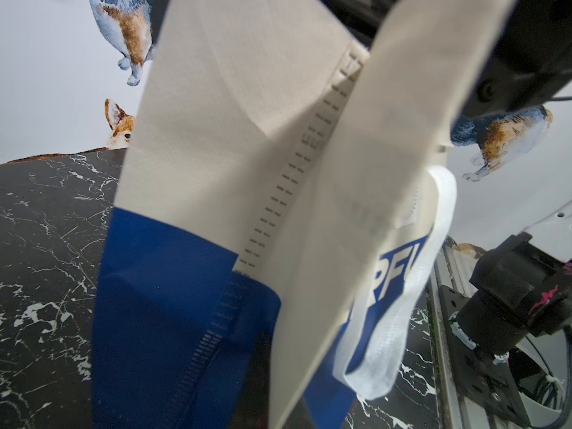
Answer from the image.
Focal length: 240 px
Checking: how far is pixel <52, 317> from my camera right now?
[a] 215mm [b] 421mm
[a] 215mm

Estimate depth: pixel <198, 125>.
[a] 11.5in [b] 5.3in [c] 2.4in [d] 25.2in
[c] 2.4in

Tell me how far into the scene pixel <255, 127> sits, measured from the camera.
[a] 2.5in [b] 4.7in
[a] 2.5in

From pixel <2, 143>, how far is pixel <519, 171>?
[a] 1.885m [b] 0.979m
[b] 0.979m

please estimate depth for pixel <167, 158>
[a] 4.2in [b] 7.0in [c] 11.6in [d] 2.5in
[d] 2.5in

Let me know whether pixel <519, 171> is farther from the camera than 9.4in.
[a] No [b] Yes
[b] Yes

